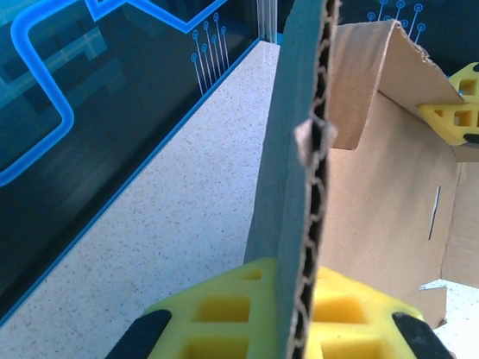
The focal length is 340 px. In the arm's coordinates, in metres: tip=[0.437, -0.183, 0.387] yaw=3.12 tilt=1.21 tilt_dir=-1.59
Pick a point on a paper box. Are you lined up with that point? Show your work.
Paper box: at (398, 210)
Spot straight below the gripper: (280, 274)
Error right in the image ≈ 0.088 m
Error up in the image ≈ 0.103 m
Image right, in the arm's axes = (cos(yaw), sin(yaw)) = (cos(3.12), sin(3.12)) = (-1.000, 0.022)
Image up, in the arm's axes = (-sin(yaw), cos(yaw)) = (-0.022, -1.000)
Move = error right × image right + error up × image up = 0.088 × (-1.000, 0.022) + 0.103 × (-0.022, -1.000) = (-0.090, -0.101) m
New position = tip + move = (0.437, -0.183) + (-0.090, -0.101) = (0.347, -0.284) m
Distance to move = √((-0.090)² + (-0.101)²) = 0.135 m
Lined up (within 0.02 m)? 0.135 ≥ 0.02, so no
